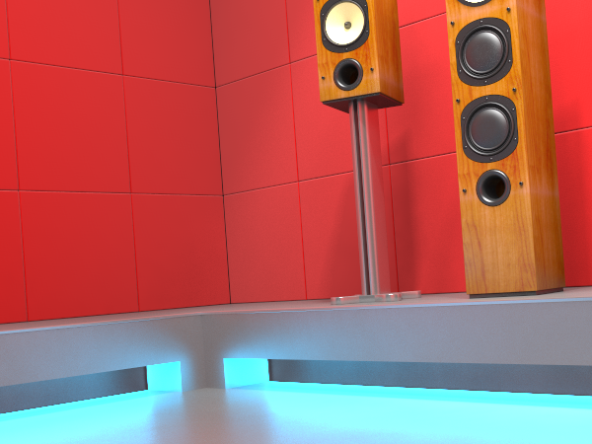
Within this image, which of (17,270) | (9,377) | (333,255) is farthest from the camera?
(333,255)

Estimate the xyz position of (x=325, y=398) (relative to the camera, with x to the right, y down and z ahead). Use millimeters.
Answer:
(81, 493, 2424)

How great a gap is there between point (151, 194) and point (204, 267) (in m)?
0.42

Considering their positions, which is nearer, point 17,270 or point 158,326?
point 158,326

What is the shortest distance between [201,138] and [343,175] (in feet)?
2.66

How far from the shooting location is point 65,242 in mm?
3474

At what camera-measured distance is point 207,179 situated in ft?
13.1

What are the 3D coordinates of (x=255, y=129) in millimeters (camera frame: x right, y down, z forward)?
(-180, -405, 3895)

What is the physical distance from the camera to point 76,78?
359 cm

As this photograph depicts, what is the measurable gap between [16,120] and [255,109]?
3.37 ft

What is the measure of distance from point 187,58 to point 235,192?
0.64m

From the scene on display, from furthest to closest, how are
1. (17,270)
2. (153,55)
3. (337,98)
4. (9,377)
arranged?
1. (153,55)
2. (17,270)
3. (337,98)
4. (9,377)

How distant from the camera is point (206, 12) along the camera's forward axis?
4.10 metres

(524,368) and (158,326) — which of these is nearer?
(524,368)

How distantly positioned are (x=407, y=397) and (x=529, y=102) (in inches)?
33.8

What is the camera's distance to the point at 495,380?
231cm

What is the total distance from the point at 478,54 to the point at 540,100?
22 centimetres

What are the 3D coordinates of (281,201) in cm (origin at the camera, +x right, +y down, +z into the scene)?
(-6, -9, 377)

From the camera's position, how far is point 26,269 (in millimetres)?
3347

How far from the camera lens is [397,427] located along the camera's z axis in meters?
1.87

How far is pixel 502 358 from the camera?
6.78 feet

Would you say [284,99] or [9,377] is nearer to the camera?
[9,377]

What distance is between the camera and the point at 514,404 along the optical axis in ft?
6.80
